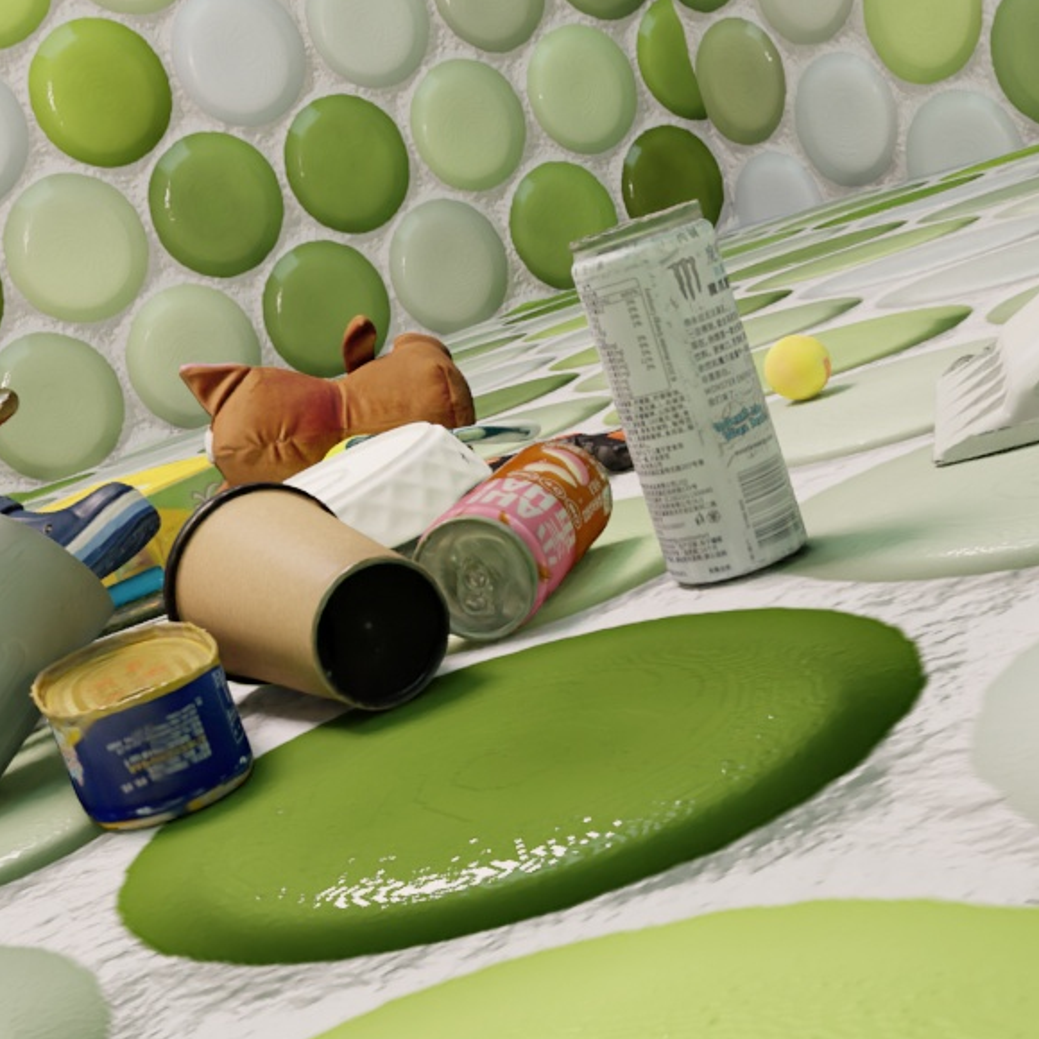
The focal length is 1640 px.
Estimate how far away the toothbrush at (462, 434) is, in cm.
108.7
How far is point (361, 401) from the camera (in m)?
1.090
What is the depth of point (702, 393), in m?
0.634
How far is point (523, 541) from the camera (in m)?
0.715
